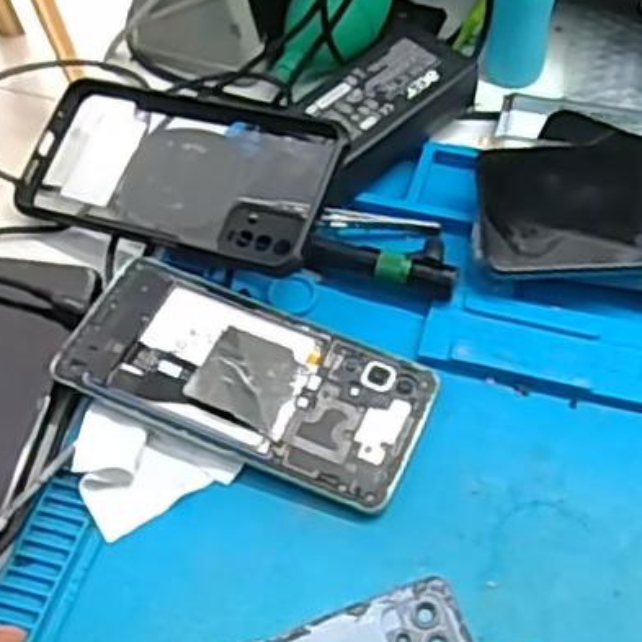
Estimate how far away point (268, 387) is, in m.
0.41
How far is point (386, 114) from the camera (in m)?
0.48
